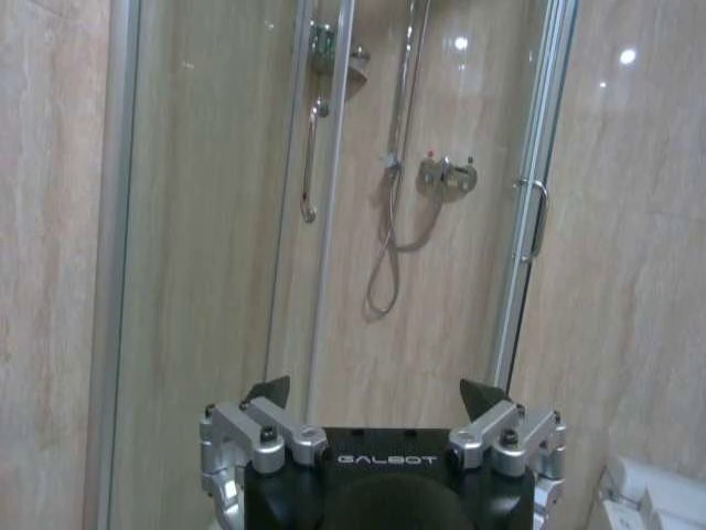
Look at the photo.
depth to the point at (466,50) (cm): 122.6
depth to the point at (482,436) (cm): 13.5
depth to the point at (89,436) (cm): 77.9
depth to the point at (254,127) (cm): 106.7
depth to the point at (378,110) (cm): 130.3
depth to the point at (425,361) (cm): 128.0
